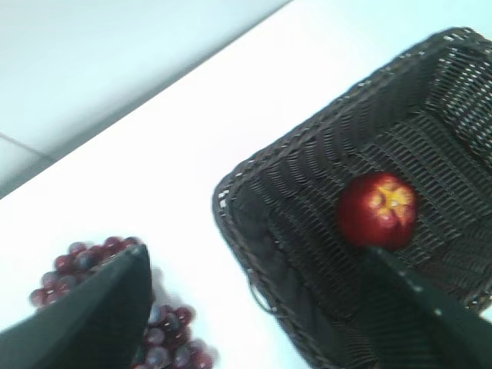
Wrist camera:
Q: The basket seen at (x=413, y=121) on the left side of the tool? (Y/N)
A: N
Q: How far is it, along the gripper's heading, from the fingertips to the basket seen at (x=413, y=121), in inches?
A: 10.9 in
